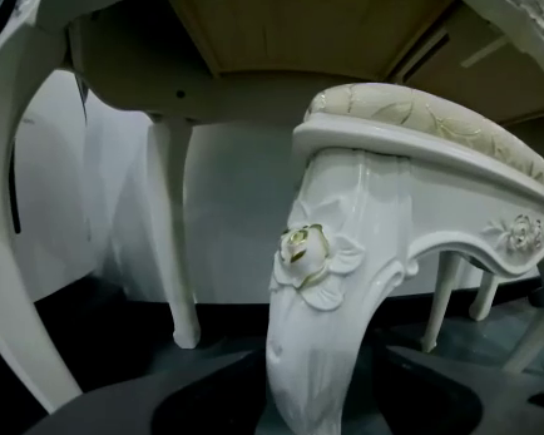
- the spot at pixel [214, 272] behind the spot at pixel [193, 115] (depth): 10 centimeters.
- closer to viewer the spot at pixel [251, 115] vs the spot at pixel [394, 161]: The spot at pixel [394, 161].
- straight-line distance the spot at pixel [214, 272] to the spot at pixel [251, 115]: 37 centimeters.
